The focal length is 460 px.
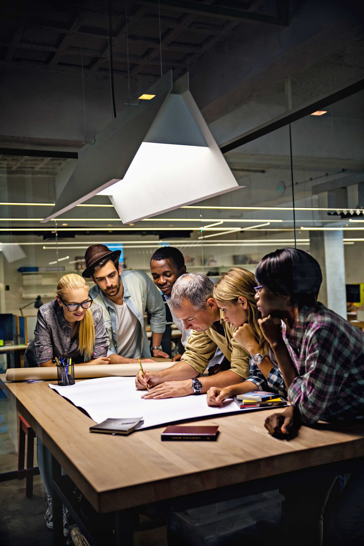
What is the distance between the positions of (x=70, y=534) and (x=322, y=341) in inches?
55.0

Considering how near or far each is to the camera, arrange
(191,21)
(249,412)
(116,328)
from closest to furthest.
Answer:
(249,412)
(191,21)
(116,328)

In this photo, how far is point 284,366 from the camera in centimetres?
164

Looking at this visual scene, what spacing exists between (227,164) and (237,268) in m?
0.70

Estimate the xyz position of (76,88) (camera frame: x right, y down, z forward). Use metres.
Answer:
(-0.77, -1.35, 3.35)

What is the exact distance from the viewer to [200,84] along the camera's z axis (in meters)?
3.11

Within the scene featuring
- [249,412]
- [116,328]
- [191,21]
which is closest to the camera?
[249,412]

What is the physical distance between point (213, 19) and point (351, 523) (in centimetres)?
264

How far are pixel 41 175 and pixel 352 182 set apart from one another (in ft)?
7.53

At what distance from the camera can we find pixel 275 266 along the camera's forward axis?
180cm

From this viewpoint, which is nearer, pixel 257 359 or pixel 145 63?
pixel 257 359

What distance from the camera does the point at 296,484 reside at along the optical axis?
1.42 metres

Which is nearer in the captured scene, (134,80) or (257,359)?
(257,359)

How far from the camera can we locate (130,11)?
2674 mm

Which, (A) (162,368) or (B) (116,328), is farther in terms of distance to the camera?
(B) (116,328)

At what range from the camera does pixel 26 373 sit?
2.60 metres

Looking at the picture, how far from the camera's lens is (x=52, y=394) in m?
2.23

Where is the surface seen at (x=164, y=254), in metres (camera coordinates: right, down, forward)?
(-0.13, -0.14, 3.47)

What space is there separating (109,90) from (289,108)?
1326 mm

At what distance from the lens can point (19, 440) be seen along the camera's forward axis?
257 centimetres

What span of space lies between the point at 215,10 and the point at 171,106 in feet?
4.31

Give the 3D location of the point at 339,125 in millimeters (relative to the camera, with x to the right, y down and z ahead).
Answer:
(826, -772, 2391)

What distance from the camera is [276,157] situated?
2.53 metres
